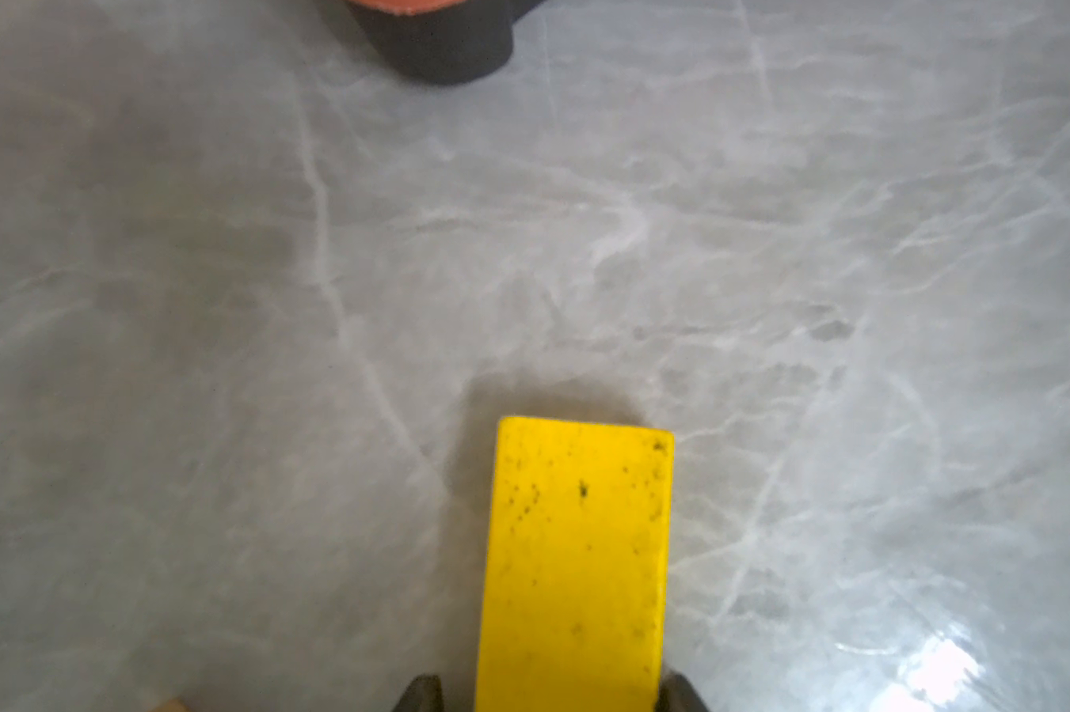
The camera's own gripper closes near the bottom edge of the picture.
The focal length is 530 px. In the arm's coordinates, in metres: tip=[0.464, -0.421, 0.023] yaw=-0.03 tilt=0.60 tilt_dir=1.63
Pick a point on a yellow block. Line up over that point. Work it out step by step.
Yellow block: pixel (573, 621)
Going straight down, the gripper lands at: (546, 710)
Offset right in the image ≈ 0.004 m
Offset up in the image ≈ 0.017 m
Image right, in the arm's axes = (cos(yaw), sin(yaw)) = (cos(-0.03), sin(-0.03)) = (1.000, -0.030)
Image up, in the arm's axes = (-sin(yaw), cos(yaw)) = (0.030, 1.000)
Move = offset right * image right + offset up * image up = 0.004 * (1.000, -0.030) + 0.017 * (0.030, 1.000) = (0.005, 0.017) m
Target = tip + move = (0.464, -0.421) + (0.005, 0.017) = (0.469, -0.404) m
Length of the move = sqrt(0.005^2 + 0.017^2) = 0.018 m
Lined up before moving (within 0.02 m)? 0.018 < 0.02, so yes
